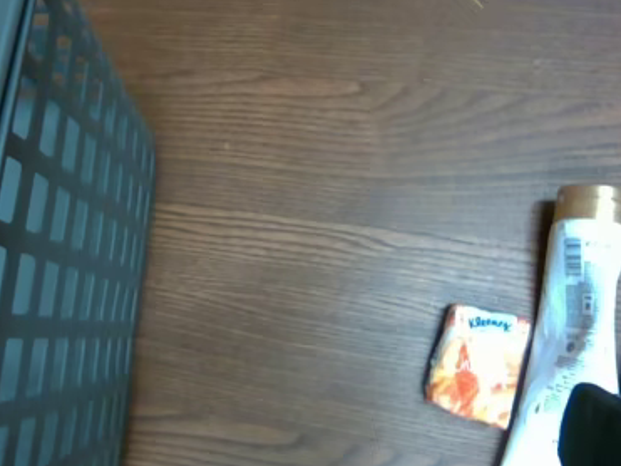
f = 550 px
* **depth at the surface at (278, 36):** 471 mm.
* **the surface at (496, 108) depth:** 446 mm.
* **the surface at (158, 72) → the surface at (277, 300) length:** 229 mm.
